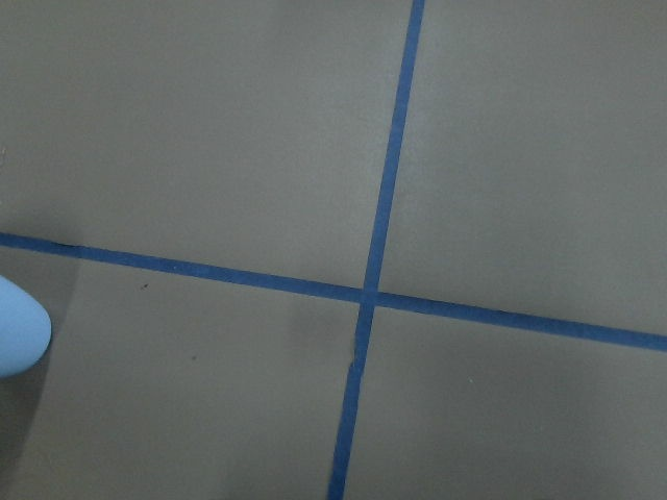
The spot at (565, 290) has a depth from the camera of 0.32 metres.
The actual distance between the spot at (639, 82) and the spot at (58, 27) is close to 0.48 metres.
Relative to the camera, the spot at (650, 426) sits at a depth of 0.30 metres.
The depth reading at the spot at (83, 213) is 0.37 metres.
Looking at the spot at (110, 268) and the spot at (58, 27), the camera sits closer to the spot at (110, 268).
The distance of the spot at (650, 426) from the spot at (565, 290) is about 0.10 metres.
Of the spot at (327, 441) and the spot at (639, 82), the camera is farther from the spot at (639, 82).
